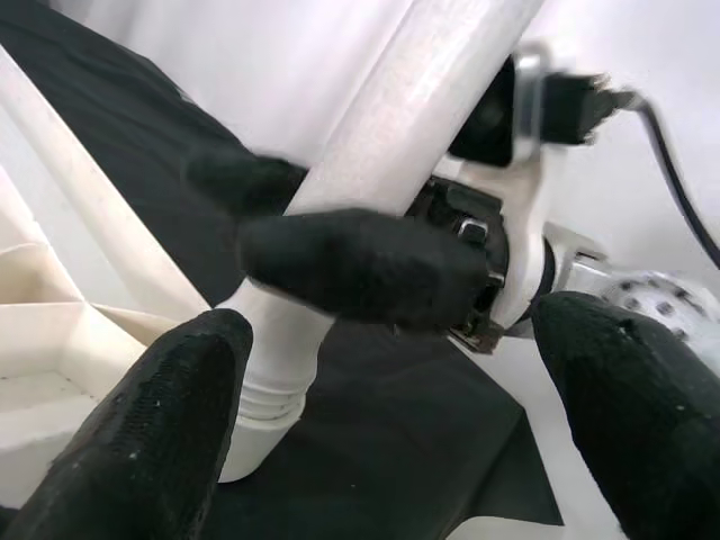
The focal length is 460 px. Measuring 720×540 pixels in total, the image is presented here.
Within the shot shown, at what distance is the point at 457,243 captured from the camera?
142 mm

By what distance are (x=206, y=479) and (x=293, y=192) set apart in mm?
128

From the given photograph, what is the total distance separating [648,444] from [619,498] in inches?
0.47

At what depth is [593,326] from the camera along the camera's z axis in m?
0.083

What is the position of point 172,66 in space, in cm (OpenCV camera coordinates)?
(-32.0, -34.7, 77.1)

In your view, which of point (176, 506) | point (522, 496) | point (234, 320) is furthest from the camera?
point (522, 496)

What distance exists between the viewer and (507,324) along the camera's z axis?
0.188m

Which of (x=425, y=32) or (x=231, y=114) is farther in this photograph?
(x=231, y=114)

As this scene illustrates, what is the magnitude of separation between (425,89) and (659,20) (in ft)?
1.252

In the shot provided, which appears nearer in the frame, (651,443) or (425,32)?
(651,443)

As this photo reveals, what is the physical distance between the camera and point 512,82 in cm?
16.2

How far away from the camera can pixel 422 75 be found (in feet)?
0.489

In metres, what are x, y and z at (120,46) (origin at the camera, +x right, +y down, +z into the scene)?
(-0.410, -0.384, 0.776)

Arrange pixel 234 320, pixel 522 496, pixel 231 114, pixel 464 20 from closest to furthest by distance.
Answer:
1. pixel 234 320
2. pixel 464 20
3. pixel 522 496
4. pixel 231 114

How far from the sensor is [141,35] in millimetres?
817

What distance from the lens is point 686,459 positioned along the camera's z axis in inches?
2.39

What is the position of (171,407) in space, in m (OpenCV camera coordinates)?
(-0.028, 0.019, 0.068)

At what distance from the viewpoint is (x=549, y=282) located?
0.203 metres

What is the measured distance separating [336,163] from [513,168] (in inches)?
2.88

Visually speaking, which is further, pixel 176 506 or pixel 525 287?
pixel 525 287

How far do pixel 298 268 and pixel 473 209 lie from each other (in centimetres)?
8.6

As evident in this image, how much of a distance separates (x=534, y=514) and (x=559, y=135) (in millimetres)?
332

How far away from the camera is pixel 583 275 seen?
21.4 centimetres
